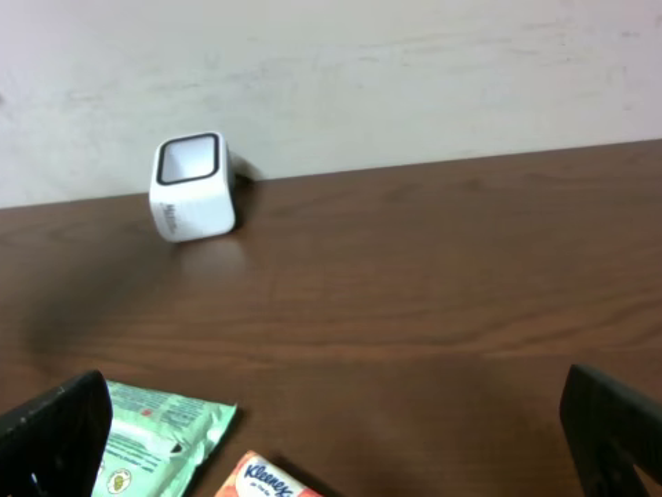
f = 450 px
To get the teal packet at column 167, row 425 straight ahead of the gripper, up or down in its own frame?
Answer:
Down.
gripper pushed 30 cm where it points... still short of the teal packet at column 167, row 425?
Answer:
No.
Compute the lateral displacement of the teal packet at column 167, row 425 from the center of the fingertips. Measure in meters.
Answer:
Left by 0.098 m.
